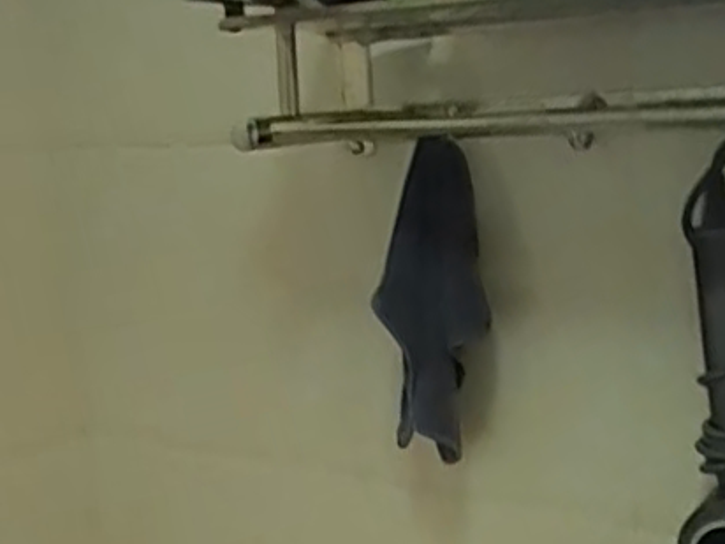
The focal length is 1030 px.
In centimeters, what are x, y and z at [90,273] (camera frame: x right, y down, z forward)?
(-29.8, 0.2, 112.6)

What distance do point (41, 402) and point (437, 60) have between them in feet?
2.16

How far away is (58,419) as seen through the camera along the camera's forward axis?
1.21m

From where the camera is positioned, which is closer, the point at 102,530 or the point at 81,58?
the point at 81,58

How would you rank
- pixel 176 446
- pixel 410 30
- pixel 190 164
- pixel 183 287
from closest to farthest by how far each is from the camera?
pixel 410 30
pixel 190 164
pixel 183 287
pixel 176 446

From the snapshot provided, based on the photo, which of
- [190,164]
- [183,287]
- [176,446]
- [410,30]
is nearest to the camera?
[410,30]

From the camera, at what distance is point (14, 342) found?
118.0cm

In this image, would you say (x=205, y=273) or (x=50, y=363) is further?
(x=50, y=363)

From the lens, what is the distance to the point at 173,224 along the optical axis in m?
1.01

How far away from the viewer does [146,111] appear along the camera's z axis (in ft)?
2.98

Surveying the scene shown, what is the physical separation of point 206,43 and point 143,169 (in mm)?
264

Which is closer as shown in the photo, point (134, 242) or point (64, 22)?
point (64, 22)

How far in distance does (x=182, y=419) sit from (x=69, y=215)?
25.6 cm

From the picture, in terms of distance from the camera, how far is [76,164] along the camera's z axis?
102.9cm

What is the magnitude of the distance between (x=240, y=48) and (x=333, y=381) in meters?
0.41

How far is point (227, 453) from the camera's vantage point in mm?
1148

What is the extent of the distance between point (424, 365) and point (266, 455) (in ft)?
1.29

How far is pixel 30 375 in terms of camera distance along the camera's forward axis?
3.949 feet

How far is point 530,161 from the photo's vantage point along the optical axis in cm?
74.7

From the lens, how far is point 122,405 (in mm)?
1166

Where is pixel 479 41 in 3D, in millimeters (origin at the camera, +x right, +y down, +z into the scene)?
(94, -185, 832)

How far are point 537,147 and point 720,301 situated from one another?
164 mm

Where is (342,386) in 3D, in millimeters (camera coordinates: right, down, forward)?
(-21, 118, 1063)
